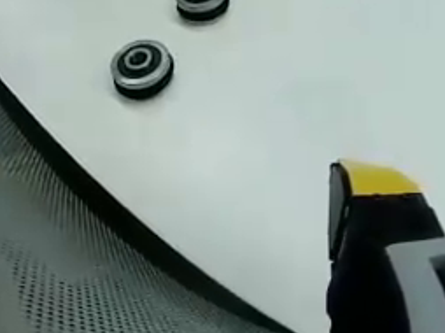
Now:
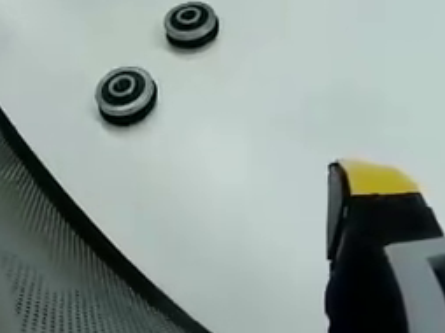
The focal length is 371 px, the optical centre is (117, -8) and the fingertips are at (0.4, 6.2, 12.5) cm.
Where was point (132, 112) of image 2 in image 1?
[149, 85]
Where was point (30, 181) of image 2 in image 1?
[42, 166]
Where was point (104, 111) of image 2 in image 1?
[120, 84]
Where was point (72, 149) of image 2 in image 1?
[89, 126]
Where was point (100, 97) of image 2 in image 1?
[116, 70]
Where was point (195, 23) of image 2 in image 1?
out of view
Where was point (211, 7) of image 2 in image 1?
out of view
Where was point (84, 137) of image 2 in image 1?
[101, 112]
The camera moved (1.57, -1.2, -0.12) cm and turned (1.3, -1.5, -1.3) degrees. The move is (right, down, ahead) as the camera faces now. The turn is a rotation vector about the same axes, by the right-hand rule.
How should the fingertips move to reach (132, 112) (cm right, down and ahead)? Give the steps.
In image 1: (149, 85)
Lens distortion: small
With the camera's turn undone = (149, 85) rotated by (-1.3, 1.5, 1.3) degrees = (157, 95)
Parallax in x = 157 − 132 = 25 px
Pixels from centre = 157 − 117 = 40 px
Depth = (focal length × move right − pixels from centre × move ahead) ÷ parallax = (371 × 1.57 − 40 × (-0.12)) ÷ 25 = (582.47 − (-4.8)) ÷ 25 = 587.27 ÷ 25 = 23.5 cm
Right of the camera ≈ 1.0 cm
Down from the camera ≈ 7.9 cm
From the fingertips = (right, down, depth) − fingertips = (1.0, 7.9, 23.5) − (0.4, 6.2, 12.5) = (0.6, 1.7, 11.0) cm
Between the fingers? no
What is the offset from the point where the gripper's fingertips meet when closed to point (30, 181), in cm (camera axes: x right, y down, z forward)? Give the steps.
In image 1: (42, 166)
Lens distortion: too large to triangulate
Estimated depth ≈ 25.8 cm
Right of the camera ≈ -6.8 cm
Down from the camera ≈ 14.8 cm
From the fingertips = (right, down, depth) − fingertips = (-6.8, 14.8, 25.8) − (0.4, 6.2, 12.5) = (-7.2, 8.6, 13.3) cm
Between the fingers? no
